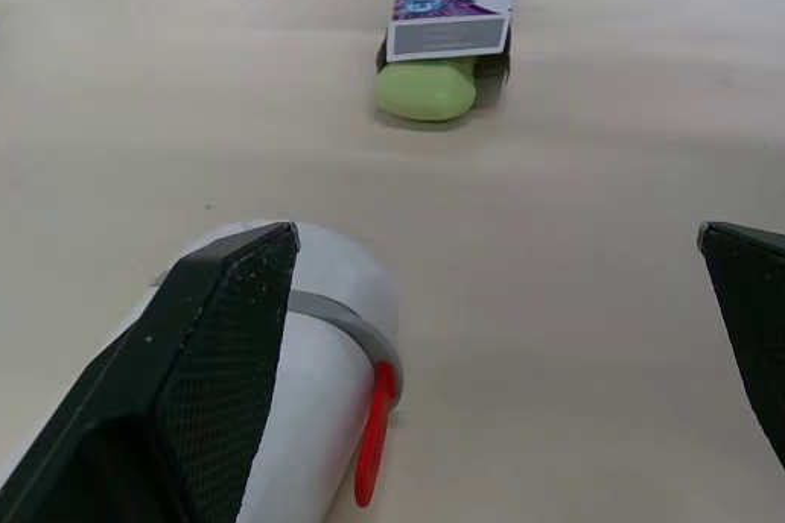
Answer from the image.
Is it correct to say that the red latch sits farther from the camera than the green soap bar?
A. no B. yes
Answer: A
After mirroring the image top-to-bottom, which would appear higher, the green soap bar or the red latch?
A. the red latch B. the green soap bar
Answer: A
